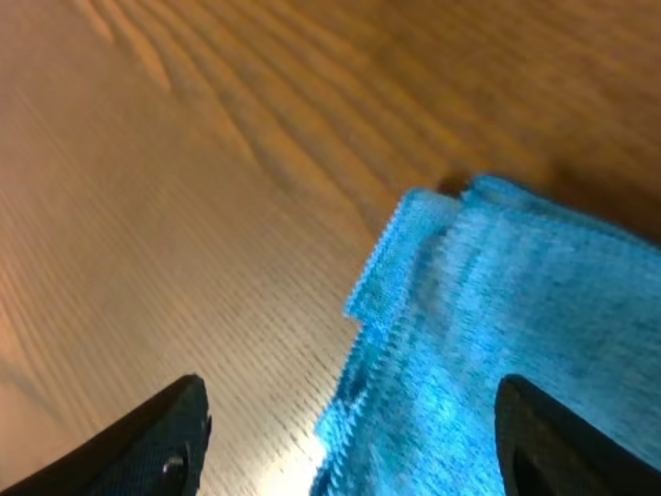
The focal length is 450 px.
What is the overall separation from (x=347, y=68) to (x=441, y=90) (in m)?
0.04

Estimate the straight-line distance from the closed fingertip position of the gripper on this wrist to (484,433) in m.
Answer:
0.05

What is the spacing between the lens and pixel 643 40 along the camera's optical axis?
146mm

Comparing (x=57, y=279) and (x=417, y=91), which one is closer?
(x=417, y=91)

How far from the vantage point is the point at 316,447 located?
7.29 inches

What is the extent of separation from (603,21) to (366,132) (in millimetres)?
93

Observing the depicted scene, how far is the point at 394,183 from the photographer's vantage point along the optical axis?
0.18 metres

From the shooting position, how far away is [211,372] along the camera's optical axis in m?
0.21

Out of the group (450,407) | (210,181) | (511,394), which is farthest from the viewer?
(210,181)

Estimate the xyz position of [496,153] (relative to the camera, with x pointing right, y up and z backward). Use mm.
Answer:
(62, 35, -164)

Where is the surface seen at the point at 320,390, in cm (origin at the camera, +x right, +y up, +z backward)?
(-0.4, -6.0, -18.7)

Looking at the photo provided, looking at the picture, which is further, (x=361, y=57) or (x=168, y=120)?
(x=168, y=120)

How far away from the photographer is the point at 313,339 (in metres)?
0.19

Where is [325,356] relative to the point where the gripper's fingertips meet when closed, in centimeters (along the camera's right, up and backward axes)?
(-0.5, -1.1, -9.2)

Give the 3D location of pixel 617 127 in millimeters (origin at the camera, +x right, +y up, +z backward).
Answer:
(98, 41, -147)

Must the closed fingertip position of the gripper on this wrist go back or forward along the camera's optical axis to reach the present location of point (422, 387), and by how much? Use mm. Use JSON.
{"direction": "forward", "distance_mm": 37}

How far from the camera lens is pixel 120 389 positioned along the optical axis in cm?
23.6

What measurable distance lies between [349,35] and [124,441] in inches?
7.06

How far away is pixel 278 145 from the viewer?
0.20m

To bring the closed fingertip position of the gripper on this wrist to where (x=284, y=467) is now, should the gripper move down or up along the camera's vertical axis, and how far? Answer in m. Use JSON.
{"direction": "down", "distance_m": 0.059}

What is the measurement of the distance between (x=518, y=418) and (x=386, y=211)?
10.6 cm

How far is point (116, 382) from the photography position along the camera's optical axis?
23.7cm

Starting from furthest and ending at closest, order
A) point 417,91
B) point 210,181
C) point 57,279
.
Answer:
point 57,279 > point 210,181 > point 417,91

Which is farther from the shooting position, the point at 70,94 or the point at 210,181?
the point at 70,94

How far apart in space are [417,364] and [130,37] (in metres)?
0.24

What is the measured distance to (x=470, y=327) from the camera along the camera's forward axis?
0.12m

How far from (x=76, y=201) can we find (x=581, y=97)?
10.28 inches
